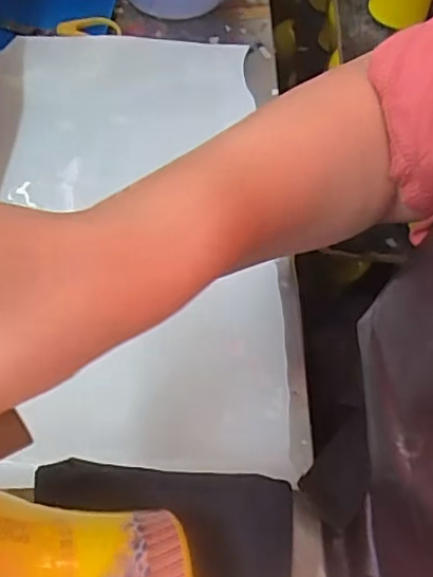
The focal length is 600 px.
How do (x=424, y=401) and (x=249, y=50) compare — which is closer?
(x=424, y=401)

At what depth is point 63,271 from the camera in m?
0.182

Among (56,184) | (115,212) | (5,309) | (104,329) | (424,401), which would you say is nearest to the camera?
(5,309)

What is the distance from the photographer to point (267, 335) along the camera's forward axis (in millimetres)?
409

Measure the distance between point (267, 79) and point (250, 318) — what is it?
10.03 inches

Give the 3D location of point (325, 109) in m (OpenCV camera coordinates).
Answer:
(0.053, -0.088, 0.291)

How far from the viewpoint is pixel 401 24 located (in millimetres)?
688

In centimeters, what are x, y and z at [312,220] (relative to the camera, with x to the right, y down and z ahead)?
(4.5, -3.3, 28.8)

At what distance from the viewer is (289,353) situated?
416mm

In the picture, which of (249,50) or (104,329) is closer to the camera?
(104,329)

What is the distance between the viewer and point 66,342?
0.614ft

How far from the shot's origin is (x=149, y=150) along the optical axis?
0.550m

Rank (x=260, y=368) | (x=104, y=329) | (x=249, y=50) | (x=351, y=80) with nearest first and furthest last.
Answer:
1. (x=104, y=329)
2. (x=351, y=80)
3. (x=260, y=368)
4. (x=249, y=50)

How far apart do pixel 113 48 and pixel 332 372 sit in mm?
335

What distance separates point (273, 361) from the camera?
405 millimetres

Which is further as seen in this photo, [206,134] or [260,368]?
[206,134]

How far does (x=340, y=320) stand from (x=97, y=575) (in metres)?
0.266

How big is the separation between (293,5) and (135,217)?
1088 millimetres

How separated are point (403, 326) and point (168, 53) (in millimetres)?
372

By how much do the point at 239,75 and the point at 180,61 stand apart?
0.056 metres

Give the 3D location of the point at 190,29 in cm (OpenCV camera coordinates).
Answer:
(-2.6, -25.2, 56.5)

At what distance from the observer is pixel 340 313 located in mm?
449

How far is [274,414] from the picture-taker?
1.279ft
